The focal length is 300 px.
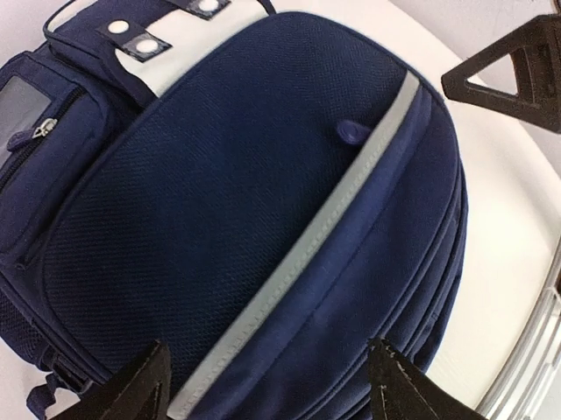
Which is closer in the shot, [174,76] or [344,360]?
[344,360]

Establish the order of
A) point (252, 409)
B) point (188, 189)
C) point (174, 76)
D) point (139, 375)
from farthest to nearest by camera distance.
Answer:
point (174, 76) > point (188, 189) > point (252, 409) > point (139, 375)

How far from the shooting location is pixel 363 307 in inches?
4.78

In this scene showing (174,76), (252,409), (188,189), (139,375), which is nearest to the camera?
(139,375)

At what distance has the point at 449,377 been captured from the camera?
23.2 cm

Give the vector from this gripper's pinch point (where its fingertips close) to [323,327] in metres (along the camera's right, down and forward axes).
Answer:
(0.021, 0.000, 0.024)

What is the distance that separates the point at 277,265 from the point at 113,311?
7.3cm

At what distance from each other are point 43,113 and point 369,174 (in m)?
0.195

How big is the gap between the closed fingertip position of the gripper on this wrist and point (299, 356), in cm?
2.4

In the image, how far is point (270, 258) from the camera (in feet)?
0.403

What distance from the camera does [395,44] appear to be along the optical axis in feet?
1.409

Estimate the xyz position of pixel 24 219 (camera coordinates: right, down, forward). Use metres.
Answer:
(-0.129, 0.008, 0.118)

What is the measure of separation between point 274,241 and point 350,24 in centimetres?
46.4

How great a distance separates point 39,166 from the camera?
0.128 m

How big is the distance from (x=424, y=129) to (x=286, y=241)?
0.348ft

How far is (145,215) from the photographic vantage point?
124 millimetres

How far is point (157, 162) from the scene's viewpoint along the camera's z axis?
0.133 m

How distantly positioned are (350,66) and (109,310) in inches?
7.13

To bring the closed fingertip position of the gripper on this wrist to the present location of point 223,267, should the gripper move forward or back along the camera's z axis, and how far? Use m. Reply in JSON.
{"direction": "forward", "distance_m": 0.027}

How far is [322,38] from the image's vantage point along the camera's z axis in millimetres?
168

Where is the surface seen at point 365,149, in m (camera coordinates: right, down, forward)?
(0.046, -0.028, 0.142)

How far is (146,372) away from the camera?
7.1cm

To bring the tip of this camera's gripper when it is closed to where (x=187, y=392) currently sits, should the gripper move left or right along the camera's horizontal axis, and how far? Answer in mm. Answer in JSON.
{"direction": "left", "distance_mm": 35}

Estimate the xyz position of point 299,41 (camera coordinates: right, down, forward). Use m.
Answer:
(0.016, -0.101, 0.165)

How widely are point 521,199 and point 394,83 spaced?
34.9 centimetres

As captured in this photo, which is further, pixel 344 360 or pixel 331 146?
pixel 331 146

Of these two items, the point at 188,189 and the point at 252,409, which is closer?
the point at 252,409
